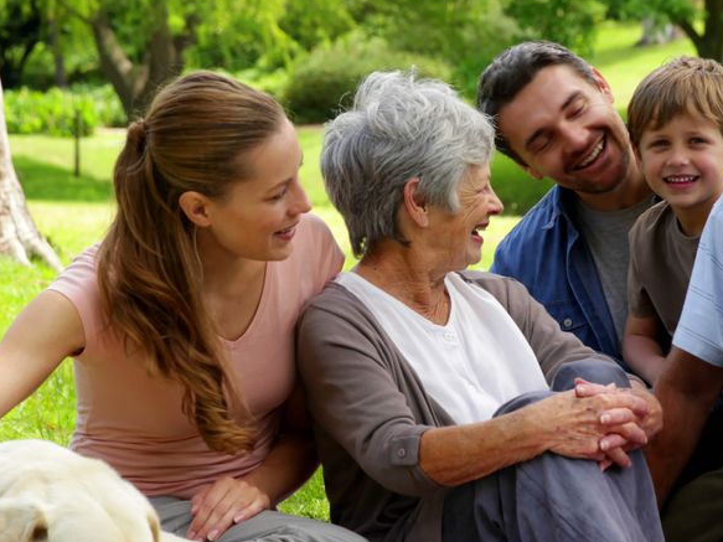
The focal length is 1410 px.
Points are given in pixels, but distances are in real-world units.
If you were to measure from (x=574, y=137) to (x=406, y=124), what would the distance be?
1.08 m

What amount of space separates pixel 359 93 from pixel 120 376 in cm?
101

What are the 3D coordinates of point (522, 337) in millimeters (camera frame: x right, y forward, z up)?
(456, 3978, -190)

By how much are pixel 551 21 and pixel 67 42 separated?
43.7 feet

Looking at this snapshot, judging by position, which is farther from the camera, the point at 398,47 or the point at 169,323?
the point at 398,47

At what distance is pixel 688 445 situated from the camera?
13.5ft

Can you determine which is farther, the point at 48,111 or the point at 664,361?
the point at 48,111

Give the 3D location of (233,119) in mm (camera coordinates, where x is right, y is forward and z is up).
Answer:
(-320, 3586, 381)

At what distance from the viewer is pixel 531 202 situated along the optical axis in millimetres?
20901

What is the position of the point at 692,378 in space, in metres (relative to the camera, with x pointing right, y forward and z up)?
(0.96, 4.04, -0.31)

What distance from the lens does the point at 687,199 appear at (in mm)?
4308

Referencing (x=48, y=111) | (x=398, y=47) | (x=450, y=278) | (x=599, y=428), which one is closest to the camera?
(x=599, y=428)

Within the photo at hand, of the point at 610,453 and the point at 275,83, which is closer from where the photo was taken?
the point at 610,453

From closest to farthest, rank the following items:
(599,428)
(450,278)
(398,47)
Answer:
(599,428), (450,278), (398,47)

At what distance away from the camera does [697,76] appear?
4.36m

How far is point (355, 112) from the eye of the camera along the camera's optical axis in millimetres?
3884

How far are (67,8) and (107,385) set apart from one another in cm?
2282

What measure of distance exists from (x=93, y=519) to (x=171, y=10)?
22542 mm

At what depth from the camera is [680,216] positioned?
174 inches

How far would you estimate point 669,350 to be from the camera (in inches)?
178

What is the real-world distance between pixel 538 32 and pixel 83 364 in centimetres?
1946

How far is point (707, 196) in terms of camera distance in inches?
171

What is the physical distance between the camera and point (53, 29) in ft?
97.6
